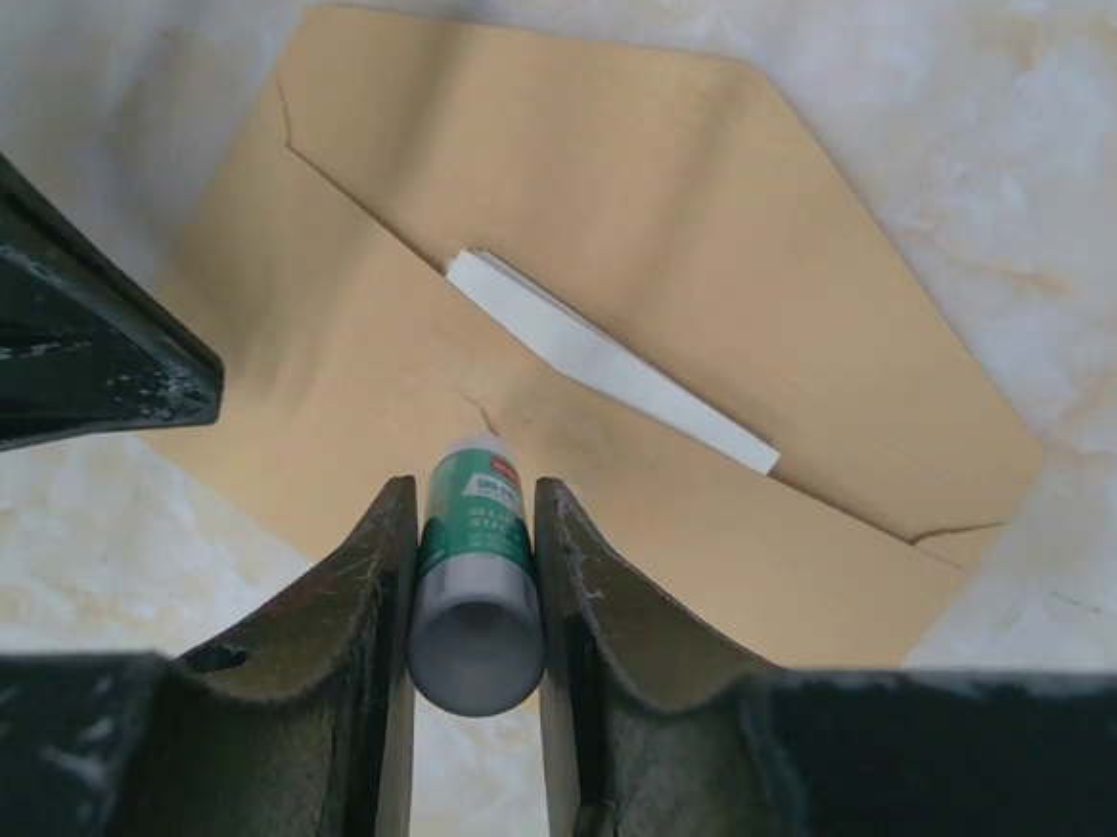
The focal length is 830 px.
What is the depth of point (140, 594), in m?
0.240
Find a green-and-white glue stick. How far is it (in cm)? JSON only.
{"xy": [474, 625], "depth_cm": 11.2}
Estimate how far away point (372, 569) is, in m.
0.099
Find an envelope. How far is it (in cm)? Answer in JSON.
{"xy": [621, 165], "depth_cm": 21.1}
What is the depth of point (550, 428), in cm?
21.6
